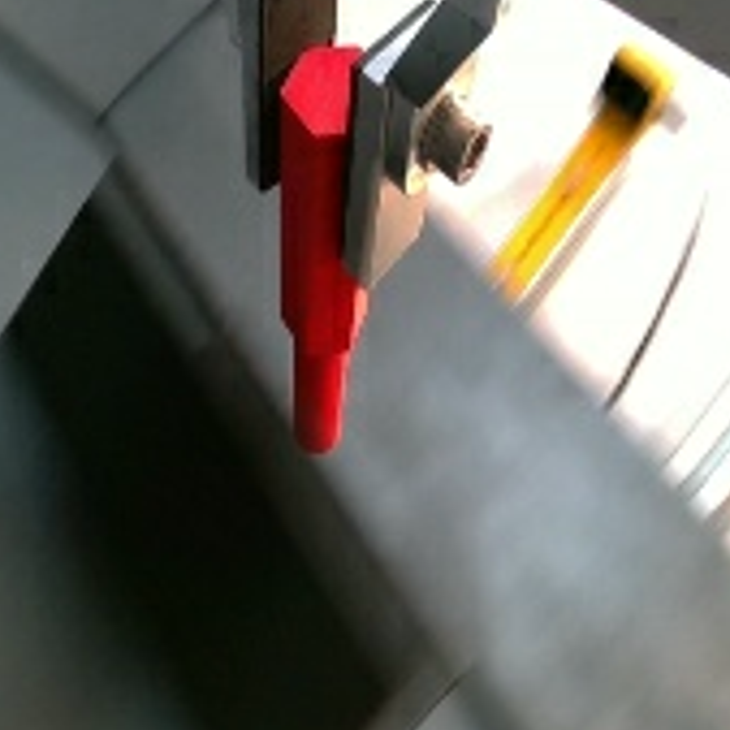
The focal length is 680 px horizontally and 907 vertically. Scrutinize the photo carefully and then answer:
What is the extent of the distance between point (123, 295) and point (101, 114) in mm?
385

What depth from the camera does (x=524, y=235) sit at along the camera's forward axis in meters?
0.56

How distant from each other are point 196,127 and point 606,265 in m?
0.34

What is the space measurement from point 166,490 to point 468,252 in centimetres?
39.6

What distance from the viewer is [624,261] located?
0.57 m

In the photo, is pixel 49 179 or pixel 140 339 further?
pixel 49 179

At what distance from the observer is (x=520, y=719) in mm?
343

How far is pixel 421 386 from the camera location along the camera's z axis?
435 mm

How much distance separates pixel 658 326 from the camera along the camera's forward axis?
0.56 m

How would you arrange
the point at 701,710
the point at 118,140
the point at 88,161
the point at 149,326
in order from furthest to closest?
the point at 118,140 → the point at 88,161 → the point at 701,710 → the point at 149,326

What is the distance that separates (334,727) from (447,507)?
0.27 m

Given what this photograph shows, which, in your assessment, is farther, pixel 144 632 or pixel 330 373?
pixel 330 373

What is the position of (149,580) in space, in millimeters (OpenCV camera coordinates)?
(-47, 36, 145)

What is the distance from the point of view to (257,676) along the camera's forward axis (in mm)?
134

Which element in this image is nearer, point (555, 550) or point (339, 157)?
point (339, 157)

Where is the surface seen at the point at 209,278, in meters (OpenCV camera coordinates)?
(-0.104, -0.043, 0.442)

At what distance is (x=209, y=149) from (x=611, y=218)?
0.33 meters

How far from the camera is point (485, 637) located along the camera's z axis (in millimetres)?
360

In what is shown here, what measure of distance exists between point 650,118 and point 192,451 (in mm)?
481

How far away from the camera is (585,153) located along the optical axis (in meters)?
0.55

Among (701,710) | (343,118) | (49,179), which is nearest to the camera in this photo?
(343,118)

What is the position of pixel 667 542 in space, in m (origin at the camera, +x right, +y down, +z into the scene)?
(0.176, 0.078, 0.421)

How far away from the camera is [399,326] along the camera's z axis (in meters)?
0.46
